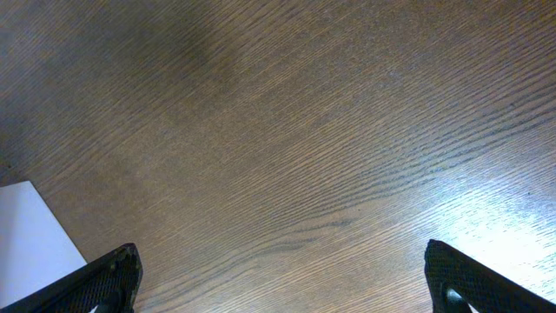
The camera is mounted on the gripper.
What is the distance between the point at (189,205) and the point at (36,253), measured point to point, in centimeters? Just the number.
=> 15.0
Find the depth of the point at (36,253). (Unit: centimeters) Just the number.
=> 26.2
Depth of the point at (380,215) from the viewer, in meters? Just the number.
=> 0.244
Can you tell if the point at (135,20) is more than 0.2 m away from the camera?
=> yes
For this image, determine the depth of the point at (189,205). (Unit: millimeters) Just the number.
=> 270
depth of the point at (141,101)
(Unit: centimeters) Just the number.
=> 25.8
